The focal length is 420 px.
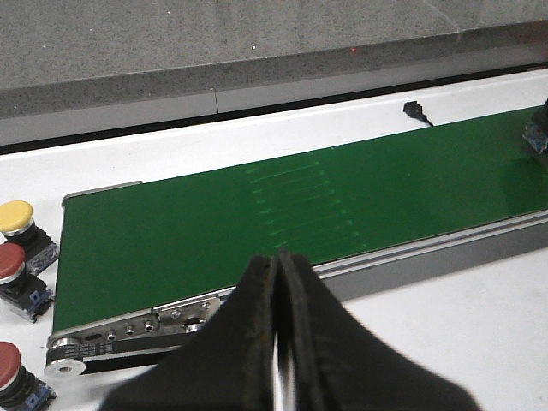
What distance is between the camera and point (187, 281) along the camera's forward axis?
35.5 cm

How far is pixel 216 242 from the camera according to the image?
0.385 m

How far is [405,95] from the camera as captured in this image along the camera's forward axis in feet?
2.220

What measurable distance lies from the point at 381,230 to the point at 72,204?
0.303 meters

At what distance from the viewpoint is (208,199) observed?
42.3cm

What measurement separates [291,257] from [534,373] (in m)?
0.359

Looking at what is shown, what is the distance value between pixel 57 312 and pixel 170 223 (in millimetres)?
118

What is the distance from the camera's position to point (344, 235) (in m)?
0.388

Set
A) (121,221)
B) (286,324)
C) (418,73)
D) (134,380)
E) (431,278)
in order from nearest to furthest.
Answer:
(134,380) → (286,324) → (121,221) → (431,278) → (418,73)

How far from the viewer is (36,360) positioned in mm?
380

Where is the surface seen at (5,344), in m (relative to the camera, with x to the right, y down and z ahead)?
(-0.201, 0.118, 0.315)

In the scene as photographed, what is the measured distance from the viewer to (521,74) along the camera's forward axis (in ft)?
2.354

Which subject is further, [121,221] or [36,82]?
[36,82]

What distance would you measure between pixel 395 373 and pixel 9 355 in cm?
33.7

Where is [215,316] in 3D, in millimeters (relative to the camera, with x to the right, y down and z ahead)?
(-12, 26, 83)

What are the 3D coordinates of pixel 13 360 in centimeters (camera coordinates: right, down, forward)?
(-19.0, 12.7, 30.7)

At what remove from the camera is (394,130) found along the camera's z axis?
611 mm

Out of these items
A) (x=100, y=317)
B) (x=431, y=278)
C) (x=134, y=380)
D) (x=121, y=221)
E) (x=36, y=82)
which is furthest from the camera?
(x=36, y=82)

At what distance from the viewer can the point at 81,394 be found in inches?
14.04

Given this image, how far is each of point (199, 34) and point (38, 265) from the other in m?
0.381

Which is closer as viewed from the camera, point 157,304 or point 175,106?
point 157,304

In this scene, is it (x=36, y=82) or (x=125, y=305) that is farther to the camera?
(x=36, y=82)

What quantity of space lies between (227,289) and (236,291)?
26.5cm
